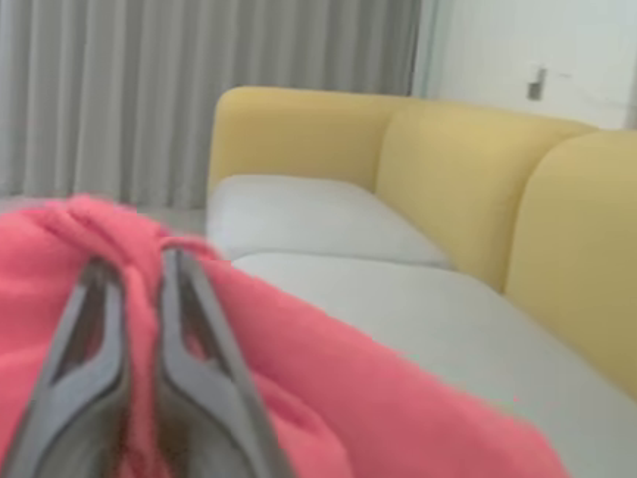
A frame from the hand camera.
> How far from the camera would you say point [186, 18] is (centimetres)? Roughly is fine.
About 350 cm.
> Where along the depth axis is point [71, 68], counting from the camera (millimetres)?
About 3461 mm.
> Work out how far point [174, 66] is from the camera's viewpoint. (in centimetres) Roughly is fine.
About 354 cm.
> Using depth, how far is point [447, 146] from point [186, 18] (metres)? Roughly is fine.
About 1.94 m.
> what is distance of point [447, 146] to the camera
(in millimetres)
About 2055 mm.
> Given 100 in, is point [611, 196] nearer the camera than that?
Yep.
